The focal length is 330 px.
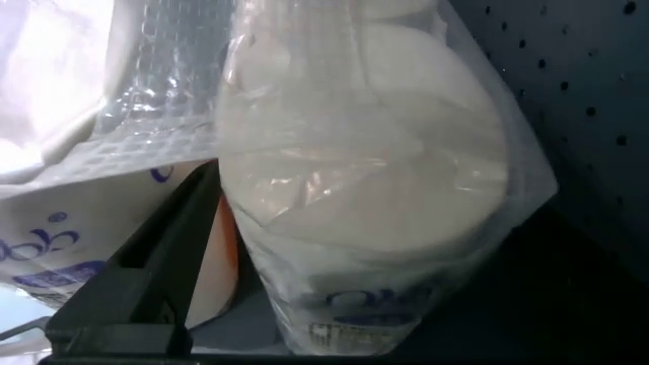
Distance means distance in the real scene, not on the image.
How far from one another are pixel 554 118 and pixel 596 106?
1.04 inches

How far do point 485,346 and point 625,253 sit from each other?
0.09 metres

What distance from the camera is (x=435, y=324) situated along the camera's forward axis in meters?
0.21

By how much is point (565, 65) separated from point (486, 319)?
0.16 metres

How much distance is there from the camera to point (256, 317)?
0.665 ft

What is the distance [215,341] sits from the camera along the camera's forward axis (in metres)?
0.20

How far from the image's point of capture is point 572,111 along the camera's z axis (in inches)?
7.83

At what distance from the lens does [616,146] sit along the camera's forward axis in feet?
0.58

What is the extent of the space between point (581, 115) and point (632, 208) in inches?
2.27

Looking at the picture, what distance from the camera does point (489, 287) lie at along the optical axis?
0.715ft

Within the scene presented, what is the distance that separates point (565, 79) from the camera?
20.1 centimetres

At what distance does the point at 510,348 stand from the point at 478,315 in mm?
24

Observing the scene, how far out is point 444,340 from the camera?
202 mm

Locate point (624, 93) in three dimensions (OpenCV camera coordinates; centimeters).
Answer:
(15.5, -4.6, 17.3)

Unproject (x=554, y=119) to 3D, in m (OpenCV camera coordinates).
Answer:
(0.145, -0.040, 0.211)

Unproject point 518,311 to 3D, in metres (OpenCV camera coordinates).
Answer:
(0.122, 0.083, 0.210)

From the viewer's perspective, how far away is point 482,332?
20.5 cm

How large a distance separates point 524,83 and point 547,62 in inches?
0.74
